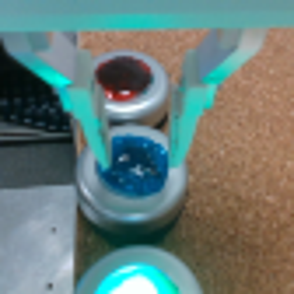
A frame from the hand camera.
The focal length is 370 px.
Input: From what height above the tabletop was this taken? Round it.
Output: 22 centimetres
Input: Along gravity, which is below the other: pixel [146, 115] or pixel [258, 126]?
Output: pixel [258, 126]
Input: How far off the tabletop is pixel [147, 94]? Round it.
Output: 4 centimetres
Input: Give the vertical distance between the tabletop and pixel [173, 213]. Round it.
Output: 3 centimetres
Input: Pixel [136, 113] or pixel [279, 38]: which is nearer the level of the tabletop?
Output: pixel [279, 38]
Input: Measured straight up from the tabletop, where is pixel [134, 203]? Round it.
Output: 4 centimetres
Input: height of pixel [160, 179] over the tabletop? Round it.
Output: 4 centimetres
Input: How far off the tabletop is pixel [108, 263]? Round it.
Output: 4 centimetres
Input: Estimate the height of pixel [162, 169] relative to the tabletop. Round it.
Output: 4 centimetres
